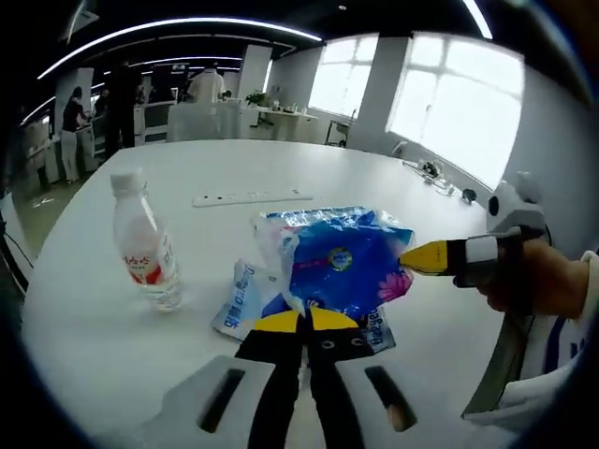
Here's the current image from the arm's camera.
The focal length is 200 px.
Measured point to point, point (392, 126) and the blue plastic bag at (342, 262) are 2.90 m apart.
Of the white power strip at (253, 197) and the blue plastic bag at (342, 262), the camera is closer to the blue plastic bag.
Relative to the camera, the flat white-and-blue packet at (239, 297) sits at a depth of 0.22 m.
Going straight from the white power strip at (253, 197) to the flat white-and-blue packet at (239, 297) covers 0.28 m.
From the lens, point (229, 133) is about 1.01 m away.
